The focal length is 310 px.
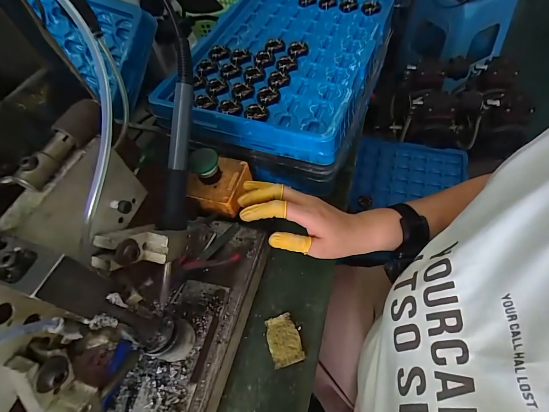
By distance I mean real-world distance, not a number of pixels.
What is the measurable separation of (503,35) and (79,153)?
1700 millimetres

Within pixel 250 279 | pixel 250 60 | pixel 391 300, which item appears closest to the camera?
pixel 391 300

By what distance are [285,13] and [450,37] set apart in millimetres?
1011

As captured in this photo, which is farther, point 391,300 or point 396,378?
point 391,300

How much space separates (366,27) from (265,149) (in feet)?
0.940

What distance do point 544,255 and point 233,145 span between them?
0.353m

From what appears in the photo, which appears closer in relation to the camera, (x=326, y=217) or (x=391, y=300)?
(x=391, y=300)

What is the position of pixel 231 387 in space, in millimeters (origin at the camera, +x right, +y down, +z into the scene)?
(-45, 193, 334)

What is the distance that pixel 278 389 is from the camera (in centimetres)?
32.7

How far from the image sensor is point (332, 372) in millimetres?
513

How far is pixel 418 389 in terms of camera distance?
0.238 m

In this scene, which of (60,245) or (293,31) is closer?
(60,245)

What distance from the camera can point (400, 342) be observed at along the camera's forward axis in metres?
0.272

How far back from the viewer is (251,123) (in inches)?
15.56

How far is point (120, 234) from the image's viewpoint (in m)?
0.211

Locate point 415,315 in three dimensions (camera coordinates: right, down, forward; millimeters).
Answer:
(125, 97, 268)

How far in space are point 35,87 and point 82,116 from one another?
6.1cm

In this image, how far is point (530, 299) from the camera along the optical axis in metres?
0.193

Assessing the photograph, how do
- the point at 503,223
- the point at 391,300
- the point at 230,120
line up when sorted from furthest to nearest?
the point at 230,120, the point at 391,300, the point at 503,223

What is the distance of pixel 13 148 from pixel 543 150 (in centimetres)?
36.9

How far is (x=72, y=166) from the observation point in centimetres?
17.8

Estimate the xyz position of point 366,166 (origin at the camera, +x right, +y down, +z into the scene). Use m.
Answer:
(0.234, -0.099, 0.775)

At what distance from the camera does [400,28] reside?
4.534ft
